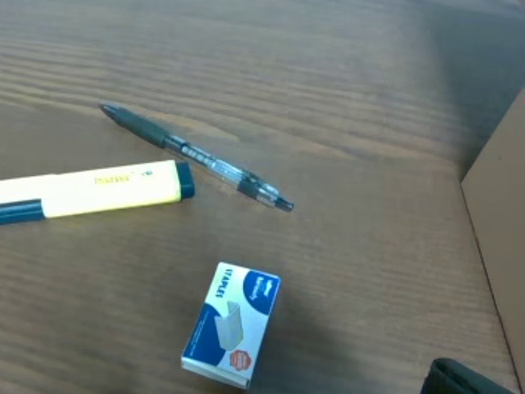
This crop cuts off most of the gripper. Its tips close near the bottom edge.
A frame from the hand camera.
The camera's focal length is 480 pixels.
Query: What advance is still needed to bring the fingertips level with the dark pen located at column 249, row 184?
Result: ~19 cm.
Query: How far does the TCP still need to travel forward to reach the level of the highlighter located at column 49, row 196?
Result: ~17 cm.
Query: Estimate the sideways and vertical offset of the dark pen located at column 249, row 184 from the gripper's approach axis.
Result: 3 cm to the right, 4 cm down.
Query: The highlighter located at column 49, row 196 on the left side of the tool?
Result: Yes.
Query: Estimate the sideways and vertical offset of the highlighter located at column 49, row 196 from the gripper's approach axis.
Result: 8 cm to the left, 3 cm down.
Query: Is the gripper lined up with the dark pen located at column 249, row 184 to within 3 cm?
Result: No.
